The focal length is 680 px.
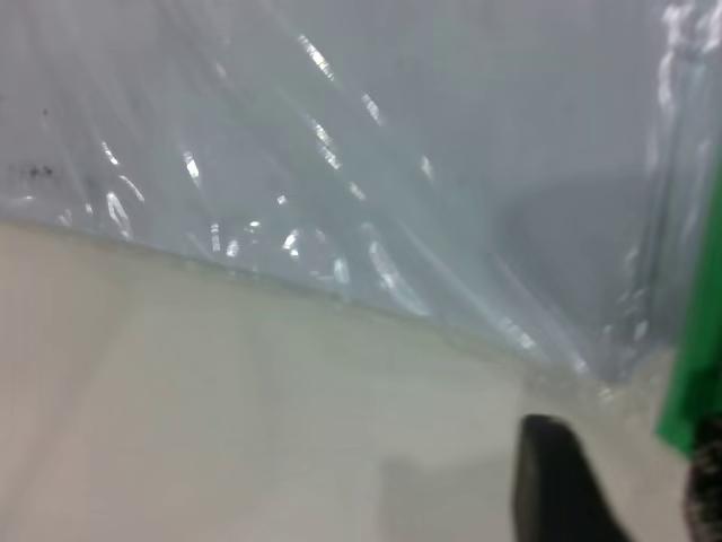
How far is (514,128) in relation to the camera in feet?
0.60

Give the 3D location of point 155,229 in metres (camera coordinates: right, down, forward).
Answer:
(-0.059, -0.014, 0.204)

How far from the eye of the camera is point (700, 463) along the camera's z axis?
0.12m

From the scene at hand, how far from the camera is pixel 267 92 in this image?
0.20 metres

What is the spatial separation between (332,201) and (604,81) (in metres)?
0.08

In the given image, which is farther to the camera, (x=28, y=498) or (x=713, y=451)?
(x=28, y=498)

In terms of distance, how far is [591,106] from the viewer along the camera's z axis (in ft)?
0.59

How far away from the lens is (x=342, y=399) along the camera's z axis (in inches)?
7.44

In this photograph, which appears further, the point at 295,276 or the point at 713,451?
the point at 295,276

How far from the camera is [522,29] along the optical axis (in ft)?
0.60

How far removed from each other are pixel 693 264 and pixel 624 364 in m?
0.03

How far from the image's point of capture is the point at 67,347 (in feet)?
0.68

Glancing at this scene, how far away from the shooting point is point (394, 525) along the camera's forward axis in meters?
0.19

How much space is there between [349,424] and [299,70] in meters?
0.10

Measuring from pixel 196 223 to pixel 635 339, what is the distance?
0.411 ft

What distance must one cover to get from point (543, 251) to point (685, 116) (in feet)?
0.16

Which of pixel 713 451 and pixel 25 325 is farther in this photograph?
pixel 25 325

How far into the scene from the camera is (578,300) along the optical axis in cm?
18.0

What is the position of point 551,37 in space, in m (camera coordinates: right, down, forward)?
(0.051, -0.063, 0.182)

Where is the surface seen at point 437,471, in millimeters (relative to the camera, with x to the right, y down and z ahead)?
(22, 52, 184)

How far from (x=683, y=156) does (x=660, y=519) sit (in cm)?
9.2
